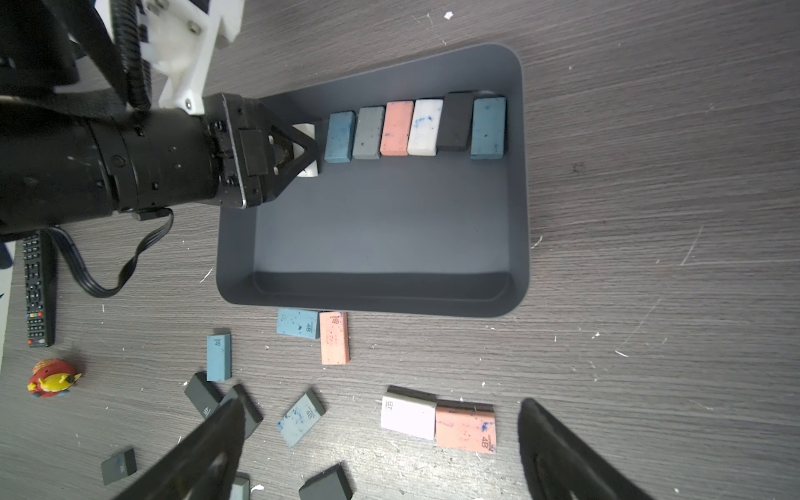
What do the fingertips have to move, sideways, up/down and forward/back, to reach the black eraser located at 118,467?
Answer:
Left 31.5 centimetres; down 26.6 centimetres; forward 12.0 centimetres.
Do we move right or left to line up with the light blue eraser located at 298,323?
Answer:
Left.
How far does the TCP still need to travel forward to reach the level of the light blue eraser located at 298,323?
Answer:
~15.1 centimetres.
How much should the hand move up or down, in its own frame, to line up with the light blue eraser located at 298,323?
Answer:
Down 9.3 centimetres.
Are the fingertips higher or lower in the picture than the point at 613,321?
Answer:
Lower.
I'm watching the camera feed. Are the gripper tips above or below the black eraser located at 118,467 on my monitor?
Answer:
Above.
